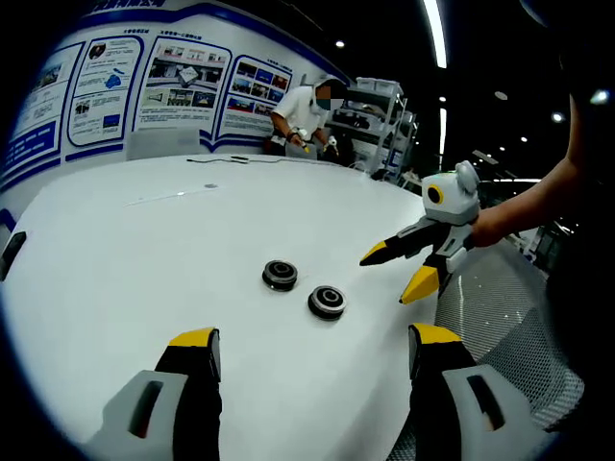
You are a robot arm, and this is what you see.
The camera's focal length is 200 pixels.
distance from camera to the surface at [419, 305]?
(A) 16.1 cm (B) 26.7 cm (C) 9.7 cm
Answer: B
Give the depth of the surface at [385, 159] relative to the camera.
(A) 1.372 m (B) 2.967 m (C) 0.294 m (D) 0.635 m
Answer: B
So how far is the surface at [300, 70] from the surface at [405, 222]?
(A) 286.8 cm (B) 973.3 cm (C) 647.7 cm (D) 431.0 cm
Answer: A
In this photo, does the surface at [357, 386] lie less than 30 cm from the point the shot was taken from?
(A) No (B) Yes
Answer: B
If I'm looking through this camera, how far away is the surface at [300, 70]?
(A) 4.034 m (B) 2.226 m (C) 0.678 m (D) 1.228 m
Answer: B
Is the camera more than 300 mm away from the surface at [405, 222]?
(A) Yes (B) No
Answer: A
